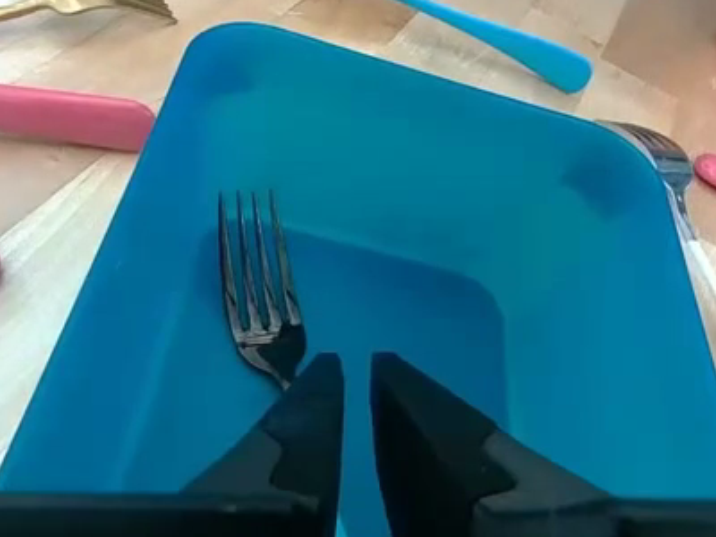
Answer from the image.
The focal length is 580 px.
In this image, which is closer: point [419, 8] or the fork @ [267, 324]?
fork @ [267, 324]

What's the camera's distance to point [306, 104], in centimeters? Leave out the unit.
16.4

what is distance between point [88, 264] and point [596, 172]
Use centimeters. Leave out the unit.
15.2

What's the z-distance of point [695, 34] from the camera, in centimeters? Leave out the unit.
37.8

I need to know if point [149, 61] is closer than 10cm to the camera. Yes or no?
no

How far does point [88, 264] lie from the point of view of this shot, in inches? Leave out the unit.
6.6

